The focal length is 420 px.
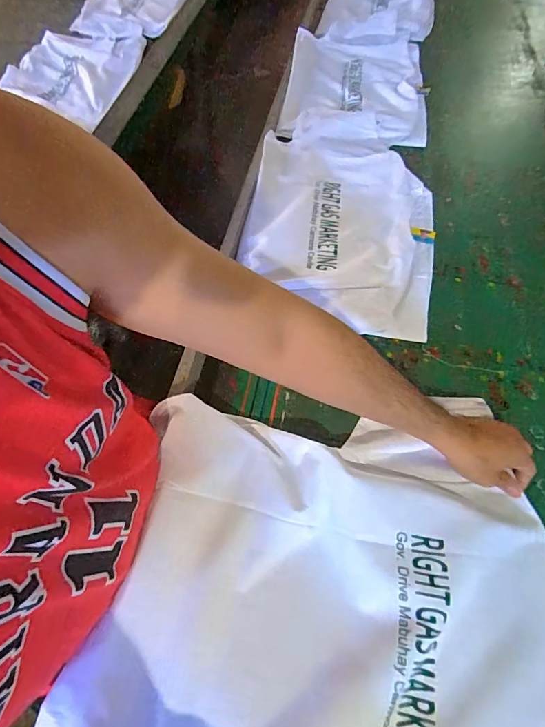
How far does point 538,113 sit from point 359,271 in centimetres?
72.9

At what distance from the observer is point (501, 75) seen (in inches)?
43.43

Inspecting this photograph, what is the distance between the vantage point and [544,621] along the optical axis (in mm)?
482

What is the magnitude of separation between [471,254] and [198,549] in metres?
0.700

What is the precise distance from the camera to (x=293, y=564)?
51.2 cm

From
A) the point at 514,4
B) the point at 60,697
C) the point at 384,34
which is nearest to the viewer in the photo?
the point at 60,697

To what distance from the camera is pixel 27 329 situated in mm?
215

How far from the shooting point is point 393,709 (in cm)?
45.9

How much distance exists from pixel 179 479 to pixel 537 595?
1.404 feet

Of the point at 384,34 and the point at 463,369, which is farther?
the point at 384,34

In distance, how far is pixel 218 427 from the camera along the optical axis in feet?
1.907

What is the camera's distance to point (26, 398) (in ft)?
0.718

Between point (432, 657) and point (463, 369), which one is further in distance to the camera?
point (463, 369)

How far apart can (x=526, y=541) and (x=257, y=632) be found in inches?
12.93

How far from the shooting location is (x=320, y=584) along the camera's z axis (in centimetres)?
50.2

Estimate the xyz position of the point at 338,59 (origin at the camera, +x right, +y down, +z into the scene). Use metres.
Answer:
(0.186, -0.868, 1.134)

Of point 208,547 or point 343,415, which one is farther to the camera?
point 343,415

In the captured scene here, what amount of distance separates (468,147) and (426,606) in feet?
3.109

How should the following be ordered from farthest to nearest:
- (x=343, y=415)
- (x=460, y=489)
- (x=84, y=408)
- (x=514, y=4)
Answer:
(x=514, y=4) → (x=343, y=415) → (x=460, y=489) → (x=84, y=408)

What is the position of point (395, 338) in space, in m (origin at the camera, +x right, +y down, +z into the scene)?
(0.198, -0.044, 0.686)

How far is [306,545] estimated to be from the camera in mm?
517

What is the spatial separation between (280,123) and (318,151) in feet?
0.469

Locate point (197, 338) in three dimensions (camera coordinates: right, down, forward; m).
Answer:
(-0.065, -0.023, 0.354)
